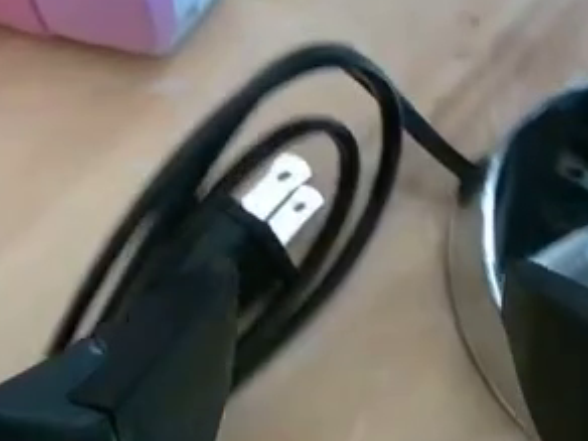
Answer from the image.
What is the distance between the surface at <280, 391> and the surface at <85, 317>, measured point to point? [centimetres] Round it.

5 cm

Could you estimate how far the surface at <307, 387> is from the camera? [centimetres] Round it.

14 cm

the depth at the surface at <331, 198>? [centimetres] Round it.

16 cm

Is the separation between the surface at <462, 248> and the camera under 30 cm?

Yes

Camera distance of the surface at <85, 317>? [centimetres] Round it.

14 cm

